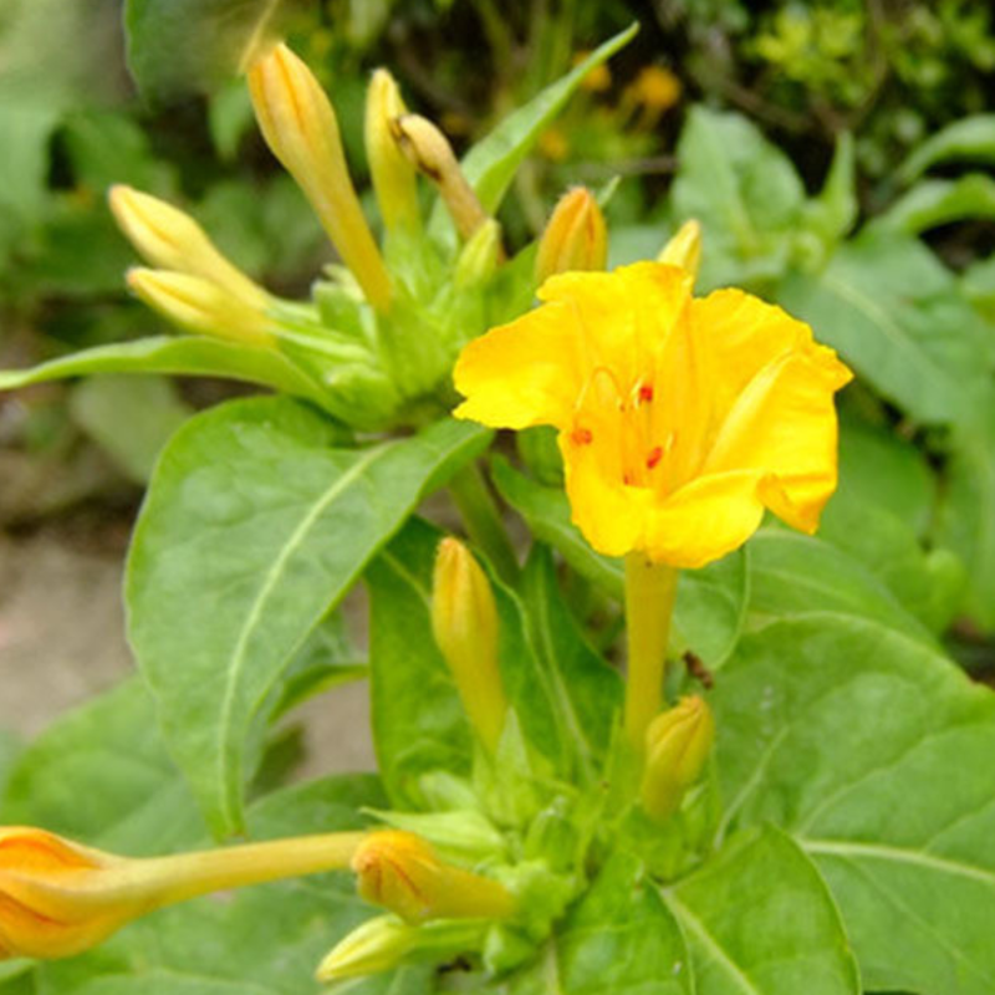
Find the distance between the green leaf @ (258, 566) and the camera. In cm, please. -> 18.5 cm.
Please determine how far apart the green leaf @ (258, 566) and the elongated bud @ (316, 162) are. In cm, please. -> 3.4 cm.
